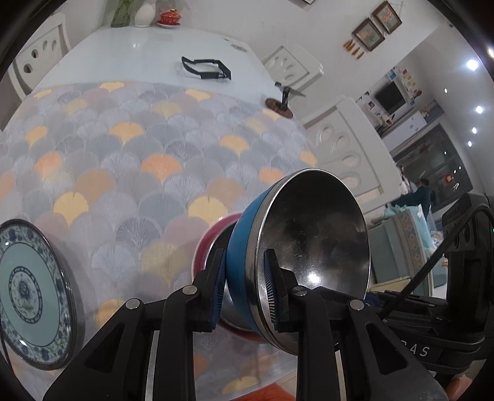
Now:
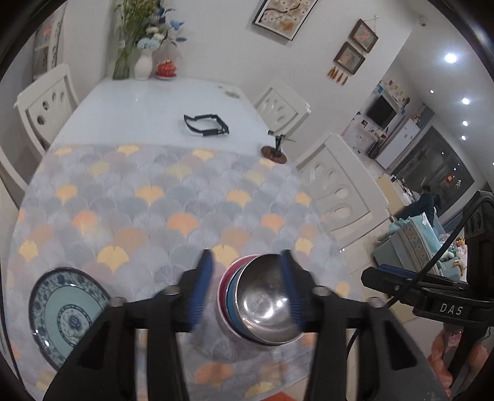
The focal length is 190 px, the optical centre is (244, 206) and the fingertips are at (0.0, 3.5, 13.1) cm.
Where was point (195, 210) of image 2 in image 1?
[179, 151]
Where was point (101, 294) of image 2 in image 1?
[48, 253]
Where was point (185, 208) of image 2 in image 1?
[166, 148]
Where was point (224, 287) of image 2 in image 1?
[204, 251]
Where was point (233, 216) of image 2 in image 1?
[225, 164]
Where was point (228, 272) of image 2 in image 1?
[210, 232]
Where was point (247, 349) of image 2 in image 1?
[229, 338]
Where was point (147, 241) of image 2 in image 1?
[114, 186]
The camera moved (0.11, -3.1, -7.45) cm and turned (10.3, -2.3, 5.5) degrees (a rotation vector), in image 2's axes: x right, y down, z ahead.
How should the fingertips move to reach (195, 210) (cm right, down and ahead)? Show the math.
In image 1: (179, 151)
Lens distortion: too large to triangulate
Depth by eye ≈ 36.1 cm
Right of the camera ≈ -9.6 cm
Down from the camera ≈ 0.7 cm
From the fingertips = (right, down, depth) − fingertips = (-9.6, 0.7, 36.1) − (0.0, 3.5, 13.1) = (-9.6, -2.8, 23.0) cm
Between the fingers? no
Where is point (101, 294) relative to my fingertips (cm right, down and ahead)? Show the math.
In image 1: (48, 253)
Lens distortion: too large to triangulate
Depth by eye ≈ 18.3 cm
Right of the camera ≈ -19.6 cm
Down from the camera ≈ 12.0 cm
From the fingertips = (right, down, depth) − fingertips = (-19.6, 12.0, 18.3) − (0.0, 3.5, 13.1) = (-19.6, 8.5, 5.2) cm
Between the fingers? no
